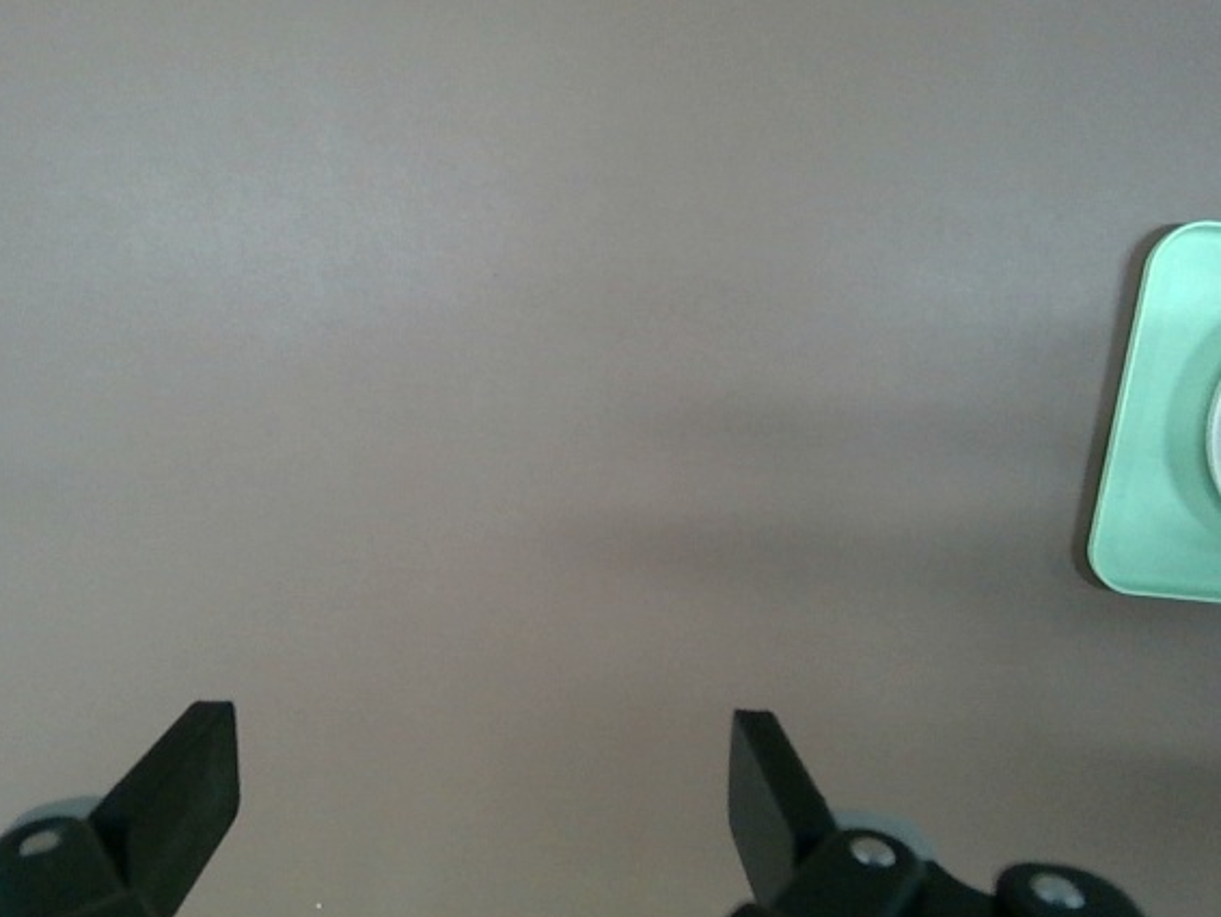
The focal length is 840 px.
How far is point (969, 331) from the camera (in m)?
0.588
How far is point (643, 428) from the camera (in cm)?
59.9
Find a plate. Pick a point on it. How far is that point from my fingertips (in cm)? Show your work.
Where the fingertips would meet: pixel (484, 756), depth ~ 16.4 cm
Plate: pixel (1157, 527), depth ~ 59.8 cm
Forward = object depth - fingertip depth = 59.8 - 16.4 = 43.4 cm
Right of the fingertips ~ 45.8 cm
Down from the fingertips ~ 0.0 cm
Total distance = sqrt(forward**2 + right**2 + down**2) = sqrt(43.4**2 + 45.8**2 + 0.0**2) = 63.1 cm
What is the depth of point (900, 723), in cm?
62.8
